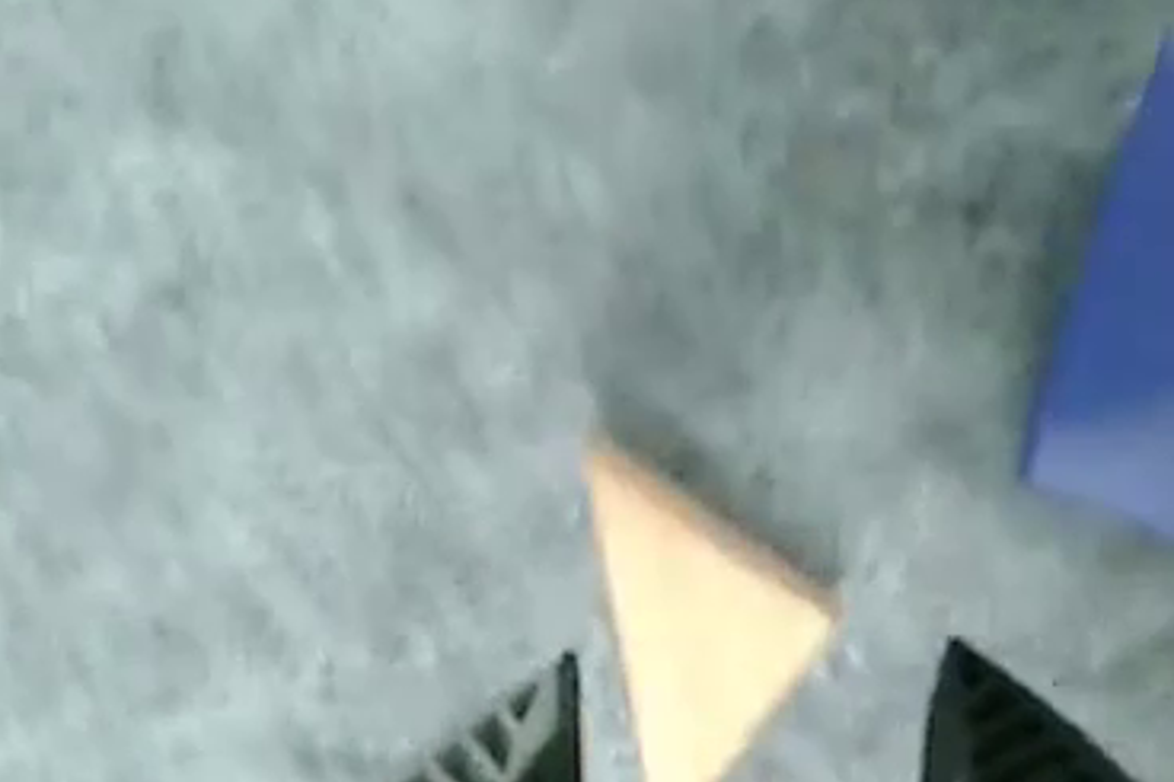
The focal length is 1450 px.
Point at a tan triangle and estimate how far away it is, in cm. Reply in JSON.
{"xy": [722, 624], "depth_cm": 15.8}
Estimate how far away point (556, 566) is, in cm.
16.5
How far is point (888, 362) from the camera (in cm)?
16.0
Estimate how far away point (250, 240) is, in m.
0.158
